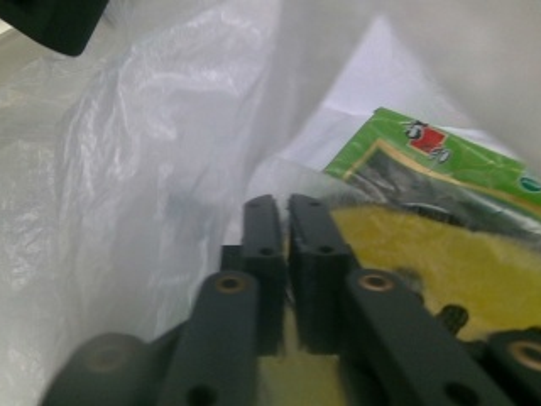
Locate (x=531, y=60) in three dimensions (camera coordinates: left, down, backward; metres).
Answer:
(-0.146, -0.080, -0.213)

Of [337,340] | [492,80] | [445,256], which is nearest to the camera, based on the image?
[337,340]

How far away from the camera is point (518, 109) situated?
19.3 cm

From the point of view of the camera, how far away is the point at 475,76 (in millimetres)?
212

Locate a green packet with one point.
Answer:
[474,170]

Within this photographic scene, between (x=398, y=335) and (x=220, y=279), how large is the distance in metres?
0.03

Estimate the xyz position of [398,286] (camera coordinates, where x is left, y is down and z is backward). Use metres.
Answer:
(-0.024, 0.016, -0.069)

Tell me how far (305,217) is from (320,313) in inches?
1.17

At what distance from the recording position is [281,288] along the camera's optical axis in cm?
8.1

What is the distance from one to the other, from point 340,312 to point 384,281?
0.01 m

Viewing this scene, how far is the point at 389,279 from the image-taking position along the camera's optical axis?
0.07 metres

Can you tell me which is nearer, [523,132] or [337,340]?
[337,340]

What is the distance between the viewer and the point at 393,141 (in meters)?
0.17

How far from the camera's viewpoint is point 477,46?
0.747ft

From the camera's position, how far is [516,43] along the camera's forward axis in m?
0.22

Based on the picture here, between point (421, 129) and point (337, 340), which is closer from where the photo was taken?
point (337, 340)

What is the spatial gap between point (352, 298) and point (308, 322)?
0.02m

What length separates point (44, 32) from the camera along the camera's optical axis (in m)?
0.12
